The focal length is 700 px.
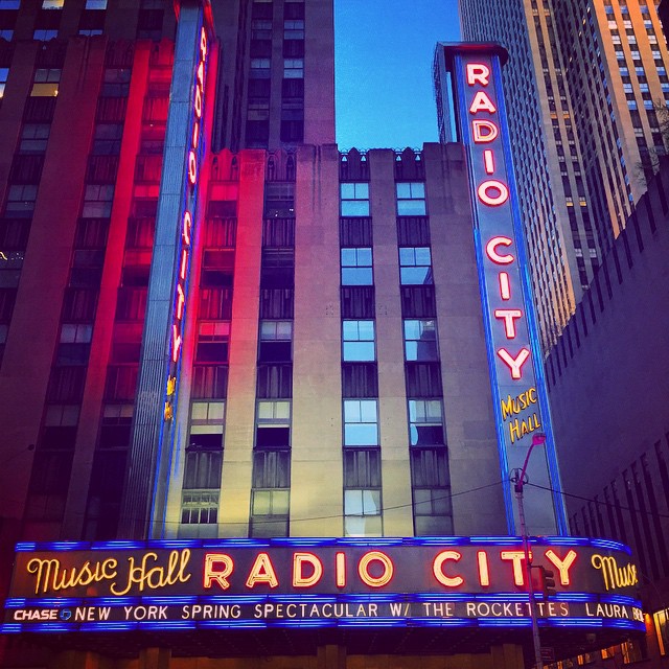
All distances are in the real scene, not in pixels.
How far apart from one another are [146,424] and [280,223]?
55.1 ft

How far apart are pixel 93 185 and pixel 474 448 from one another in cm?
2821

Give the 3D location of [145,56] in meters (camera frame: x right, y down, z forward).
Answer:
(-12.99, -19.11, 48.12)

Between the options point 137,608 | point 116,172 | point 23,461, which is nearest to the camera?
point 137,608

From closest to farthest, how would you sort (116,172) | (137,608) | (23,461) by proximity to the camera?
(137,608) → (23,461) → (116,172)

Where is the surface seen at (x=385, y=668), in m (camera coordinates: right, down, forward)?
(2.44, 16.08, 33.66)

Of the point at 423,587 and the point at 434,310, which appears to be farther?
the point at 434,310

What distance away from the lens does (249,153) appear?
44.6 meters

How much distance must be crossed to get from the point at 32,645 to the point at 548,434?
2629cm

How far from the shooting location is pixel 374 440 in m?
37.6

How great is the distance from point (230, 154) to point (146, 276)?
9749mm

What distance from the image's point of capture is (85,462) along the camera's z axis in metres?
36.7

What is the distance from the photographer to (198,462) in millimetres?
36781

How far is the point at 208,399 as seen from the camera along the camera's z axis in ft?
126

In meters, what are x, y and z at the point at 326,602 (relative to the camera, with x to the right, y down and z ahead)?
(-0.30, 10.30, 26.86)

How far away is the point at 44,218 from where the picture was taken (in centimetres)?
4256

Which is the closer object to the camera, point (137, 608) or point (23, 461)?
point (137, 608)

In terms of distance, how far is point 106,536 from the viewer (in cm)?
3525

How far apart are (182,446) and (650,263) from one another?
116 feet

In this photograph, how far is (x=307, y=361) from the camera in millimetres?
39406

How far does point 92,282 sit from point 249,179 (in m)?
11.5

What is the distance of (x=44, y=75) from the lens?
48125 mm

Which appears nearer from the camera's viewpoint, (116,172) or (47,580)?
(47,580)
